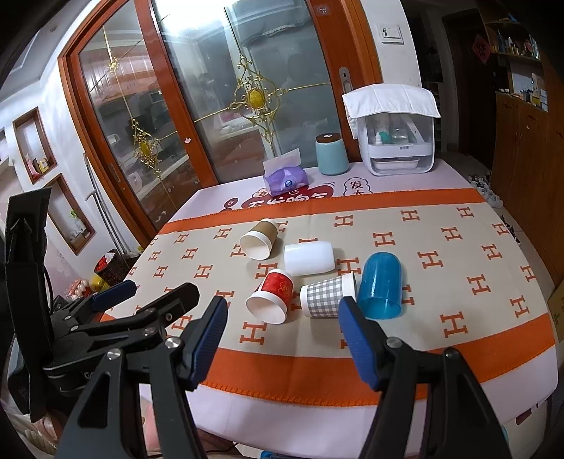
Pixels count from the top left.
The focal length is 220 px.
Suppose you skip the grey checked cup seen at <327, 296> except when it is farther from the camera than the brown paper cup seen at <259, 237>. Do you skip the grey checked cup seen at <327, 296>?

Yes.

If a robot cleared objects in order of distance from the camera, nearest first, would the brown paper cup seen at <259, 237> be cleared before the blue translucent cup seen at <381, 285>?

No.

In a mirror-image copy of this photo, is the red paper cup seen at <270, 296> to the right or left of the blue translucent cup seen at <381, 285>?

Right.

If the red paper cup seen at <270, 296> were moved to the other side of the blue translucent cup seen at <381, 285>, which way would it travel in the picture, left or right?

Right.

